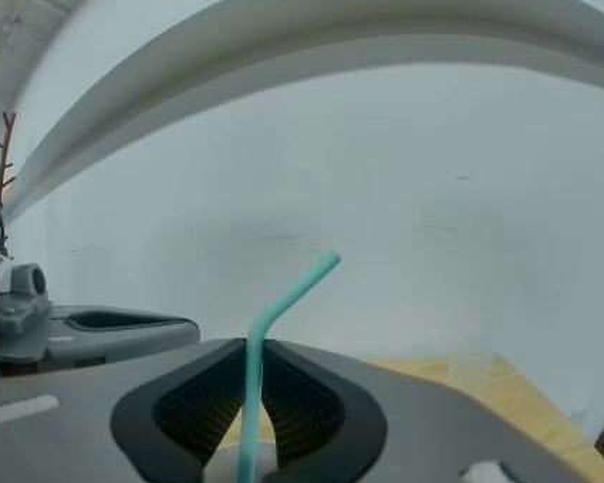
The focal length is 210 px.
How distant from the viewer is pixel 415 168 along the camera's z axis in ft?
1.256

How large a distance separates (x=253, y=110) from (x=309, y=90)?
0.433 feet

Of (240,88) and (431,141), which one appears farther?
(240,88)

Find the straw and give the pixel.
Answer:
(249, 422)

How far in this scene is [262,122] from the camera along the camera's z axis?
430 millimetres

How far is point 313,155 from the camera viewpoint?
1.357 feet

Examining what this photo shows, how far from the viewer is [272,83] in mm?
425

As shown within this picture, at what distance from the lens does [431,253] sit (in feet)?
1.243

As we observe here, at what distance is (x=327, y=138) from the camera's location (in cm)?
40.9

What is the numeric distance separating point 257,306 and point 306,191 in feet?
0.837

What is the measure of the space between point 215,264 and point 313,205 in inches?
9.86

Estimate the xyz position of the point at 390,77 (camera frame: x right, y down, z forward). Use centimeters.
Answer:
(20.1, -33.9, 38.4)

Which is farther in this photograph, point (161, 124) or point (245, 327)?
point (161, 124)

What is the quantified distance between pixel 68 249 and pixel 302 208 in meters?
1.002

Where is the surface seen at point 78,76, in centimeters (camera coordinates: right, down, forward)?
(-76.0, -61.0, 37.7)

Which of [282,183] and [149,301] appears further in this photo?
[149,301]

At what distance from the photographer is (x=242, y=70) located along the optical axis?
43.6 cm

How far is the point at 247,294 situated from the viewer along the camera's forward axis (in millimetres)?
436
